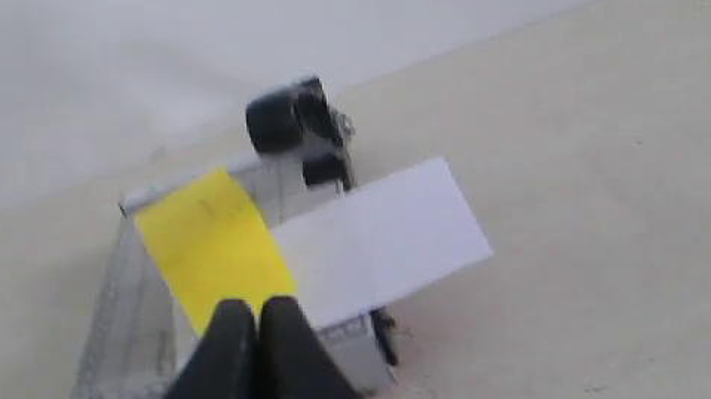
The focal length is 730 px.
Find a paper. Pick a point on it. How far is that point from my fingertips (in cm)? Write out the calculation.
Where the fingertips would meet: at (257, 349), depth: about 12.0 cm
Paper: at (208, 238), depth: about 38.2 cm
Ahead = object depth - fingertip depth = 38.2 - 12.0 = 26.2 cm
Right of the fingertips: about -2.7 cm
Down from the fingertips: about 1.1 cm
Straight-line distance = sqrt(ahead^2 + right^2 + down^2) = sqrt(26.2^2 + (-2.7)^2 + 1.1^2) = 26.4 cm
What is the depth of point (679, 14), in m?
0.58
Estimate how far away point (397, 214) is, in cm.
43.0
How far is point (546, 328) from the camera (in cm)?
36.8
